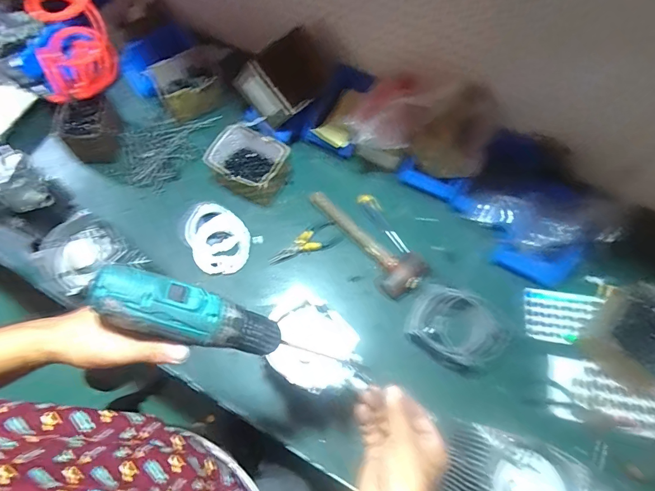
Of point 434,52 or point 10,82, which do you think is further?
point 10,82

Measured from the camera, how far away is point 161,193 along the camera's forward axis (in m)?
0.843

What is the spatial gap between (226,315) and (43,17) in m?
0.604

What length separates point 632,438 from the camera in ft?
2.302

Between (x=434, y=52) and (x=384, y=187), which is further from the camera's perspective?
(x=384, y=187)

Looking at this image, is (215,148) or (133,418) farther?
(215,148)

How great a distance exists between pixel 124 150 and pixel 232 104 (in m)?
0.282

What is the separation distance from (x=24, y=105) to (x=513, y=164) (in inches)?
45.01

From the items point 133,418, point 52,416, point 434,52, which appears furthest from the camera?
point 434,52

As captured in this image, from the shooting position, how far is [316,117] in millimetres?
855

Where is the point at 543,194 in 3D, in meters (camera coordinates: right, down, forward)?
(0.402, -0.095, 0.757)

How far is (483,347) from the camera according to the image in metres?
0.694

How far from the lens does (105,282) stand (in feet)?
1.021

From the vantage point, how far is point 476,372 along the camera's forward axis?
0.734 metres

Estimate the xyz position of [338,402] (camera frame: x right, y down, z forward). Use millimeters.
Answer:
(16, 280, 682)

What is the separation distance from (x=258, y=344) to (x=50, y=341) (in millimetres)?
193

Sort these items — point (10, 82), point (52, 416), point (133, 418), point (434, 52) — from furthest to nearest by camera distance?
point (10, 82) > point (434, 52) > point (133, 418) > point (52, 416)

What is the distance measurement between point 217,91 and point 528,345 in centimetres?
85.3

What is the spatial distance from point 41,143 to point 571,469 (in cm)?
112.8

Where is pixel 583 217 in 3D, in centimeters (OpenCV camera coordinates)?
(45.9, -5.1, 73.5)

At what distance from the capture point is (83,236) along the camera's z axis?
59.7 cm

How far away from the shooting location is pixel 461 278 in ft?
2.592

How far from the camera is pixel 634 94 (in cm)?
68.6
